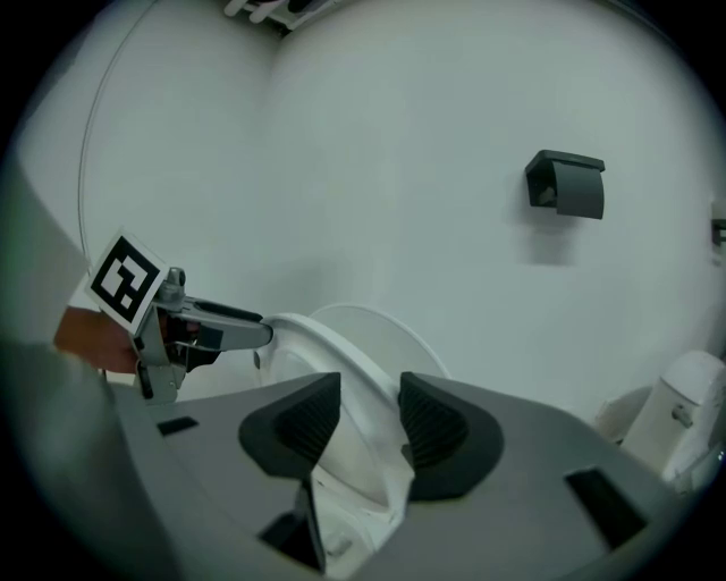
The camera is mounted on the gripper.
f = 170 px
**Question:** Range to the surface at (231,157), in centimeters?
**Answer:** From the viewpoint of this photo, the surface at (231,157) is 53.1 cm away.

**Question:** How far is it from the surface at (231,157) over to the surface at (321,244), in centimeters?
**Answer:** The surface at (231,157) and the surface at (321,244) sit about 62.8 cm from each other.

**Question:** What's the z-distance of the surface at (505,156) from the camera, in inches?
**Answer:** Relative to the camera, the surface at (505,156) sits at a depth of 11.7 in.

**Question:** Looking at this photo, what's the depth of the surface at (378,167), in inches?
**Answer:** The surface at (378,167) is at a depth of 17.3 in.

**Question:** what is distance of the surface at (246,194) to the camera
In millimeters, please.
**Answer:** The z-distance from the camera to the surface at (246,194) is 640 mm.

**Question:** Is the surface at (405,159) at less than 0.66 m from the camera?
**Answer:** Yes.

